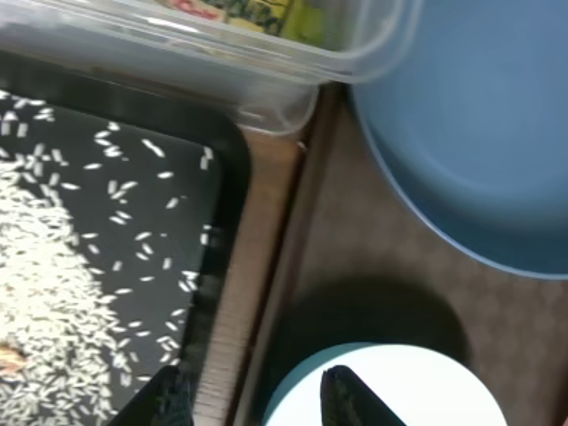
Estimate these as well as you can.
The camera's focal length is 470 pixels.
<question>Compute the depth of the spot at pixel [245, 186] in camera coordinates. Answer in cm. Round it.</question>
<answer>22</answer>
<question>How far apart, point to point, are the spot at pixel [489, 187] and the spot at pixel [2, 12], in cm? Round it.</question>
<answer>24</answer>
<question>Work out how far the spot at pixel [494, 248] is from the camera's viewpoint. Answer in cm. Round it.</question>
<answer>23</answer>
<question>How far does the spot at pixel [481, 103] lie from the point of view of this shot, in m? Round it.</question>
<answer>0.26</answer>
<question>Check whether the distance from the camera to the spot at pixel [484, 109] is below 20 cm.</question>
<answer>Nope.</answer>
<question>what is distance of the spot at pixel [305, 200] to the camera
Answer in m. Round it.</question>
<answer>0.24</answer>
